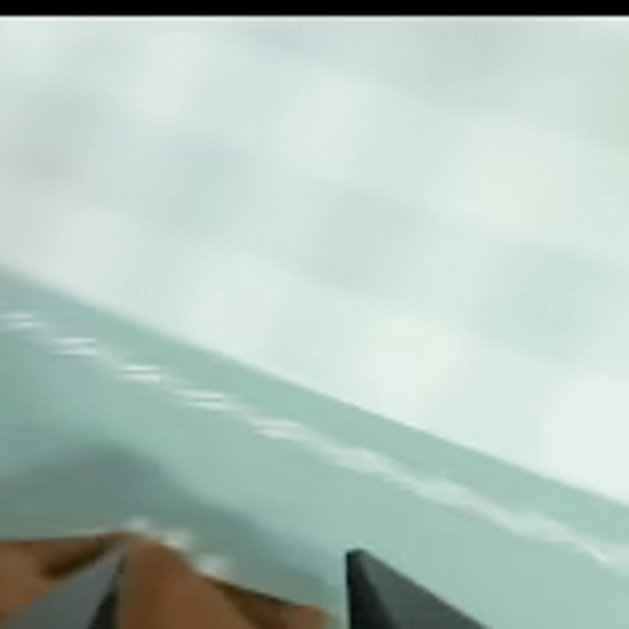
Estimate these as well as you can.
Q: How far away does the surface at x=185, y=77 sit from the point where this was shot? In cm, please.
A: 39.4cm
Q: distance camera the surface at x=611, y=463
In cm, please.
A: 32.8cm
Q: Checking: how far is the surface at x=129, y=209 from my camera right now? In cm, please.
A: 39.7cm
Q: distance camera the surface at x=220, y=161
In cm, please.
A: 38.5cm
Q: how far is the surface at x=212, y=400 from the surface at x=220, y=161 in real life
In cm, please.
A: 10.0cm
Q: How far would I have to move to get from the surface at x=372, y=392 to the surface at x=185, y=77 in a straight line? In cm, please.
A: 15.6cm
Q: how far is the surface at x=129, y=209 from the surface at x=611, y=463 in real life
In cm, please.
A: 22.0cm
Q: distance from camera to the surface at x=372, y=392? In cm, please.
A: 35.7cm
